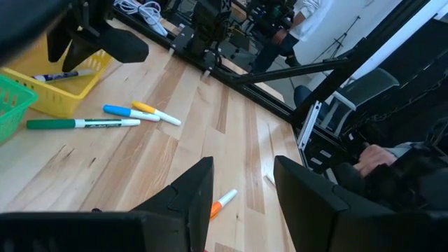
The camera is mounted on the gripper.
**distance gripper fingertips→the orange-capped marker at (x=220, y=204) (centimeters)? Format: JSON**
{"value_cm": 24.1}

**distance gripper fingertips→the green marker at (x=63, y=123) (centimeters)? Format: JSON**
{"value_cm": 27.3}

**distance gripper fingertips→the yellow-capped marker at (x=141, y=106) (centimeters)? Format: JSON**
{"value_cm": 31.2}

